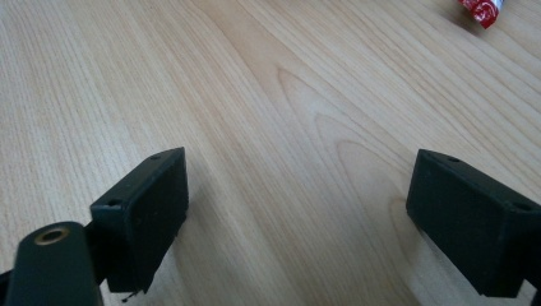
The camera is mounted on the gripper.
**What distance is there between the spot at pixel (40, 207) and the spot at pixel (387, 213) in metres? Digits only.**
0.126

**What is the distance between the spot at pixel (268, 126) and the spot at pixel (424, 179), measured point to point in metres? Digits only.**
0.061

**the depth at the spot at pixel (424, 179) in metres? Digits only.**
0.082

**how far is it the spot at pixel (181, 137) to the spot at pixel (371, 175)
(Unit: metres) Digits only.**
0.078

**For this image, is the spot at pixel (181, 137) less than 0.2 metres away from the camera?**
yes

**Need depth of the spot at pixel (371, 175) from the camera. (Unit: metres) Digits only.**
0.107

**Could you estimate how far the spot at pixel (387, 213) is from the camera in metres? Digits only.**
0.100

**Quick sanity check: the spot at pixel (268, 126) more than 0.3 metres out from the camera?**
no

